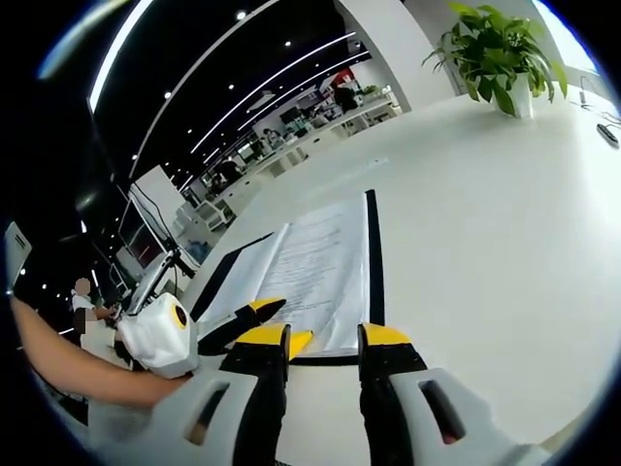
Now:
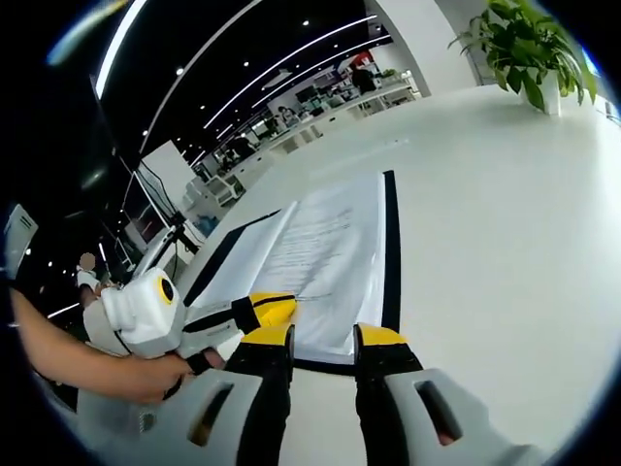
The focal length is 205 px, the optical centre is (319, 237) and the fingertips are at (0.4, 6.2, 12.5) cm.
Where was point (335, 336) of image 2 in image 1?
[331, 337]
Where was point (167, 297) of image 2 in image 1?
[181, 322]
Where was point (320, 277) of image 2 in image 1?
[317, 288]
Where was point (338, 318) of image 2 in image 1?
[333, 322]
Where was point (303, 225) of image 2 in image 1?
[296, 245]
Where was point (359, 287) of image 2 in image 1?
[350, 295]
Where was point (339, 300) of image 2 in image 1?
[336, 306]
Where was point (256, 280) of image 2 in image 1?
[257, 296]
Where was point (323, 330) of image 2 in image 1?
[320, 336]
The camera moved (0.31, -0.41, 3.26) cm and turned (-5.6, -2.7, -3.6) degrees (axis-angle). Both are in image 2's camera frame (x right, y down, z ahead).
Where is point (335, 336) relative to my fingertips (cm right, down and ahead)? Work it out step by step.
Same point in image 1: (331, 337)
Lens distortion: small
With the camera's turn undone = (331, 337) rotated by (5.6, 2.7, 3.6) degrees = (335, 314)
Parallax in y = 314 − 336 = -22 px
Pixels from centre = 314 − 237 = 77 px
Depth = (focal length × move down − pixels from centre × move ahead) ÷ parallax = (205 × (-0.41) − 77 × 3.26) ÷ (-22) = (-84.05 − 251.02) ÷ (-22) = -335.07 ÷ (-22) = 15.2 cm
Right of the camera ≈ 1.3 cm
Down from the camera ≈ 8.0 cm
From the fingertips = (right, down, depth) − fingertips = (1.3, 8.0, 15.2) − (0.4, 6.2, 12.5) = (0.9, 1.8, 2.7) cm
If I closed now, would that point be between the fingertips? no
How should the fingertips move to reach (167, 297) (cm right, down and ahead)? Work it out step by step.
Same point in image 1: (181, 322)
Lens distortion: too large to triangulate
Depth ≈ 14.3 cm
Right of the camera ≈ -13.8 cm
Down from the camera ≈ 5.5 cm
From the fingertips = (right, down, depth) − fingertips = (-13.8, 5.5, 14.3) − (0.4, 6.2, 12.5) = (-14.2, -0.7, 1.8) cm
If I closed now, would that point be between the fingertips? no
